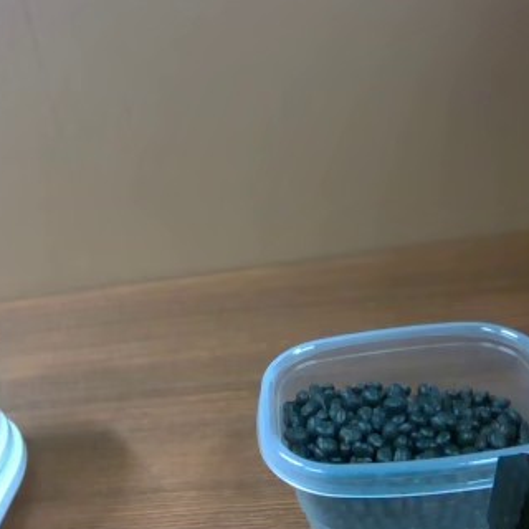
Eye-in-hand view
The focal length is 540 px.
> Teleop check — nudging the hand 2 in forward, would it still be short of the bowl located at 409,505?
yes
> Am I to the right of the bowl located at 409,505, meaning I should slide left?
no
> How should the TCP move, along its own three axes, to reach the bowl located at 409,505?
3.0 in to the right / 5.1 in down / 4.5 in forward
